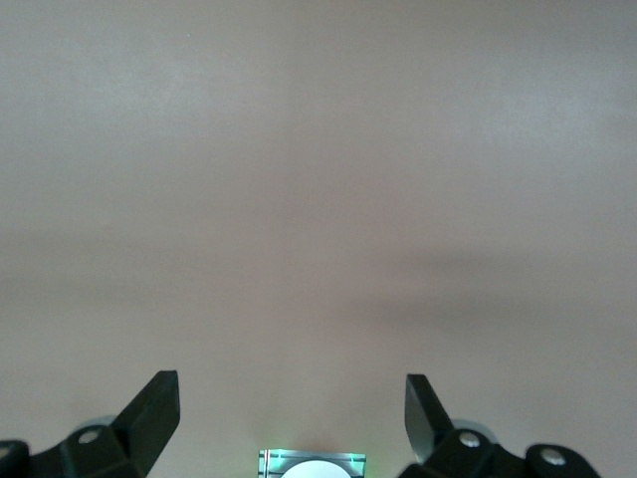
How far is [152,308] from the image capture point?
62.7 centimetres

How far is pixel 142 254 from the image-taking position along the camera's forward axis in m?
0.605

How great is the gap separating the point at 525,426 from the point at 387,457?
25.7 centimetres

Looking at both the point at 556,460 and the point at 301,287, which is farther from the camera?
the point at 301,287

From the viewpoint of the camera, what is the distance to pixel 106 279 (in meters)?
0.613

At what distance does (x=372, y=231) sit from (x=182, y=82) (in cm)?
35.5

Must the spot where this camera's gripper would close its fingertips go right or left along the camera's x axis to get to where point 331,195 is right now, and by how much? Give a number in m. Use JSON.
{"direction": "right", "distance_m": 0.027}

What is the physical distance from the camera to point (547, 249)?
2.026 ft

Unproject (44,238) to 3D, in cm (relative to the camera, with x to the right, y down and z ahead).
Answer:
(-43.2, -0.3, 59.5)

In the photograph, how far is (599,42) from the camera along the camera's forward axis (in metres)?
0.546

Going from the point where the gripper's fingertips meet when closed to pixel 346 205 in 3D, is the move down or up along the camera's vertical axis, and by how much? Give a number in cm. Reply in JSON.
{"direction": "up", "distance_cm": 11.3}

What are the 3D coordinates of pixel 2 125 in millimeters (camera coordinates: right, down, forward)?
(-463, -166, 555)

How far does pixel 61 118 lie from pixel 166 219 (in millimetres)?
205

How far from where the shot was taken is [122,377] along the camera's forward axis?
2.151ft

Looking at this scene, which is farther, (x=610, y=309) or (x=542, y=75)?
(x=610, y=309)

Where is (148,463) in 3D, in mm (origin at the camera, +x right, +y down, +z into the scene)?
(-55, 71, 122)

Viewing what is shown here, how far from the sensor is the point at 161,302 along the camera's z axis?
24.61 inches

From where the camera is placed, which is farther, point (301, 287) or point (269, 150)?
point (301, 287)

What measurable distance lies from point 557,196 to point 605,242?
11.7 centimetres

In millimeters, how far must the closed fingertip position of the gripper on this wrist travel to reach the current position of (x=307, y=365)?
518

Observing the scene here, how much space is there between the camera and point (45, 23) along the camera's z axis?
52.4 centimetres

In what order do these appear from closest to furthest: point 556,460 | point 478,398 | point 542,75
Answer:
point 556,460, point 542,75, point 478,398

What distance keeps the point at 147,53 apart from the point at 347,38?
28.1 centimetres

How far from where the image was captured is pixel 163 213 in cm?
59.0

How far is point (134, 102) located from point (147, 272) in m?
0.258

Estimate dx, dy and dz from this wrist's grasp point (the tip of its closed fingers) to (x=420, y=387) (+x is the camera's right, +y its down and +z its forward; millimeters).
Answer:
(45, -9, -31)

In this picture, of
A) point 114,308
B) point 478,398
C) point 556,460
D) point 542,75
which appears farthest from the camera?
point 478,398
